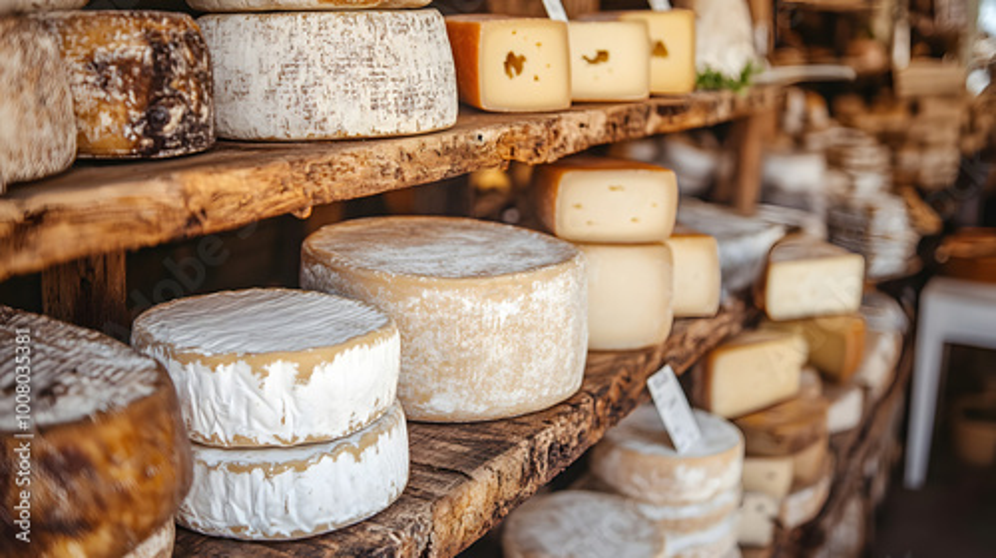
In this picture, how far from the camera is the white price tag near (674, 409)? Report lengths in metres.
1.57 m
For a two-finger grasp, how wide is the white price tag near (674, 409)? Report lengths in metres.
0.03 m
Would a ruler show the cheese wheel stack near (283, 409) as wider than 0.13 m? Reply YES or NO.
YES
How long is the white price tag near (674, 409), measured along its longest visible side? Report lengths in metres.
0.09 m
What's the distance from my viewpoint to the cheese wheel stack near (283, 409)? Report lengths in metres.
1.05 m
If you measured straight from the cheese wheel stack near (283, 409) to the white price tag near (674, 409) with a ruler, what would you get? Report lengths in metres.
0.63 m
